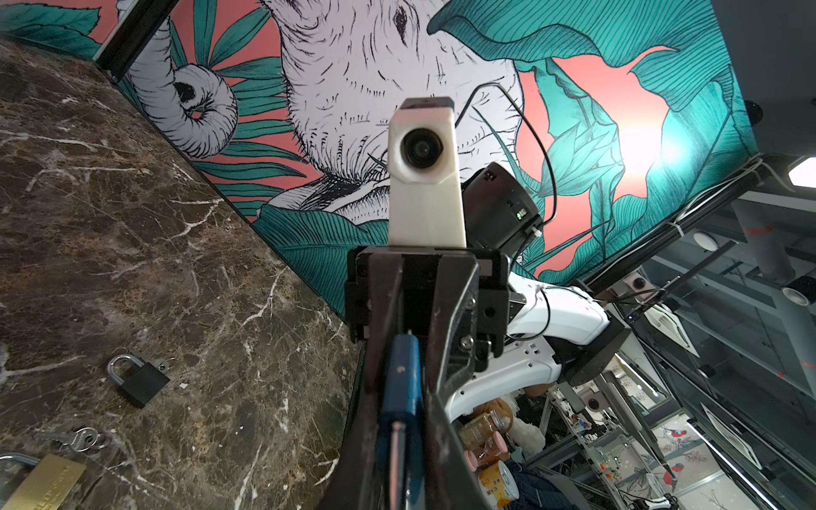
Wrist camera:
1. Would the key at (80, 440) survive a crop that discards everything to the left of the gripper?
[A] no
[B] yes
[A] no
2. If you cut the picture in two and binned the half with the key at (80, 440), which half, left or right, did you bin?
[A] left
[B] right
[A] left
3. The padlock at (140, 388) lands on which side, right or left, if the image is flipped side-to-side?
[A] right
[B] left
[A] right
